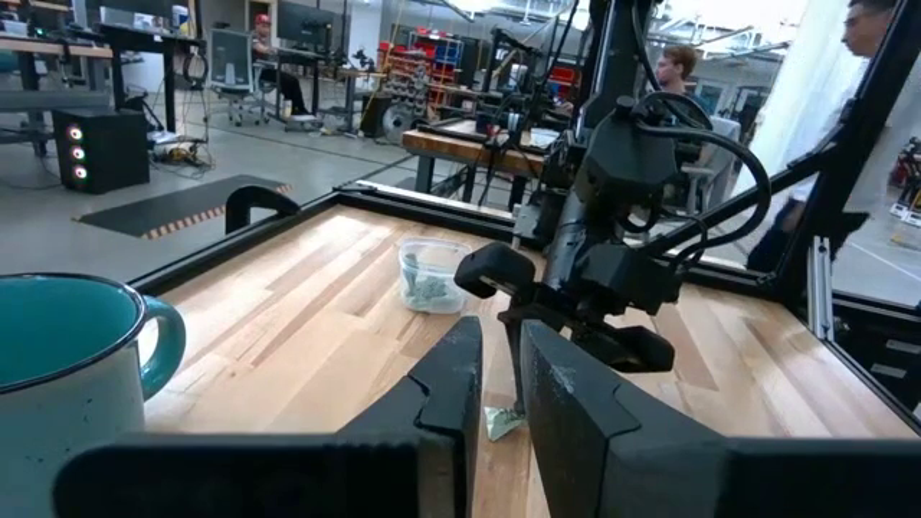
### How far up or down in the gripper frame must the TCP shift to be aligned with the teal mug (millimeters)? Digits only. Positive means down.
68

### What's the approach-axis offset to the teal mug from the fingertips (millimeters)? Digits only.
82

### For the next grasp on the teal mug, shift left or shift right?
left

